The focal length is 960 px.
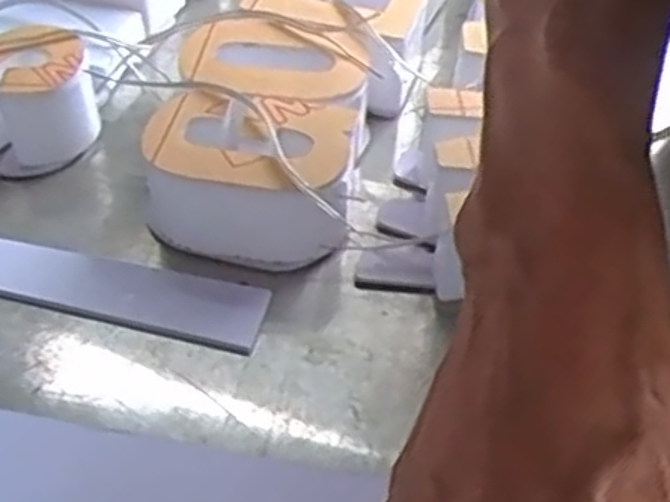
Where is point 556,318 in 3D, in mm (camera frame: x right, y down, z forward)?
(52, 16, 228)

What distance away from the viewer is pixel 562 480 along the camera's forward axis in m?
0.216

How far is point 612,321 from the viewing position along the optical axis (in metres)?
0.226

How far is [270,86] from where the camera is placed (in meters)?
0.419

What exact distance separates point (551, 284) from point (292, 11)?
27.6cm

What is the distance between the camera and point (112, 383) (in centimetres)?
36.3

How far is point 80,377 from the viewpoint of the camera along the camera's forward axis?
1.193 ft

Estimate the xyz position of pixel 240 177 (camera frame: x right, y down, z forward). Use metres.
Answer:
(-0.038, -0.029, 0.381)

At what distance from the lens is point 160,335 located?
0.378m

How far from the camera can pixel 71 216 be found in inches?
16.84

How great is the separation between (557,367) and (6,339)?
0.768 feet

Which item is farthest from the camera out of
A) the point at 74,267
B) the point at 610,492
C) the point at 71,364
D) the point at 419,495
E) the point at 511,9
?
the point at 74,267

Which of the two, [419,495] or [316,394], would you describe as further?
[316,394]

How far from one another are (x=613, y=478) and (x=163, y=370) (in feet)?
0.651

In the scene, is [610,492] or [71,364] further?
[71,364]

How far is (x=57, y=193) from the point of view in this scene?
17.36 inches

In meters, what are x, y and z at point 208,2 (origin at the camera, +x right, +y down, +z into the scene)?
(-0.073, -0.144, 0.561)

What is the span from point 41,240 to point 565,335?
26.4cm

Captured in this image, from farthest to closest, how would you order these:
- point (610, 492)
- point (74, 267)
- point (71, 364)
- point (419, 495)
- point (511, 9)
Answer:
point (74, 267) > point (71, 364) > point (511, 9) > point (419, 495) > point (610, 492)

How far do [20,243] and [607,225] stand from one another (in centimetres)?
26.9

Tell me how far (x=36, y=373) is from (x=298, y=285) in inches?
4.37

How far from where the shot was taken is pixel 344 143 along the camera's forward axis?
1.295 ft

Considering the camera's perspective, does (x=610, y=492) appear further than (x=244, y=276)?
No
